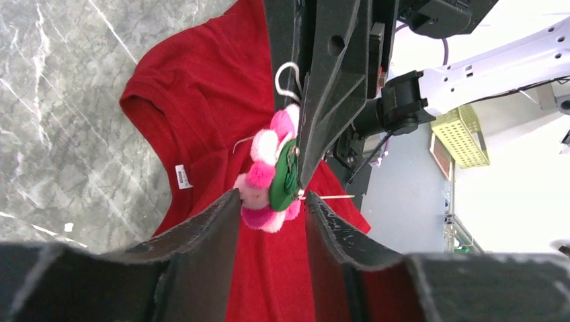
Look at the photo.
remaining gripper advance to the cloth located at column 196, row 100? Roughly 0.176 meters ahead of the tips.
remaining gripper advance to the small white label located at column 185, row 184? Roughly 0.093 meters ahead of the tips.
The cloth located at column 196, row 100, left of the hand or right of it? My answer: left.
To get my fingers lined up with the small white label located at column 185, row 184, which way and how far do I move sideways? Something like 0.099 meters to the left.
